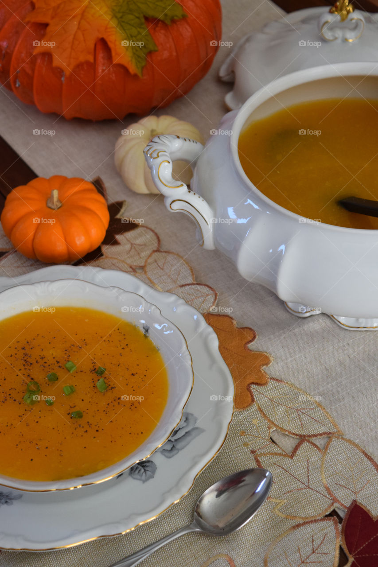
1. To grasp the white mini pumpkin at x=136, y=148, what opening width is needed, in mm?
73
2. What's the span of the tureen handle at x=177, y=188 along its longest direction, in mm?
88
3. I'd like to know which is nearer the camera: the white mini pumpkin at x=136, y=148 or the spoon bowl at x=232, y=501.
spoon bowl
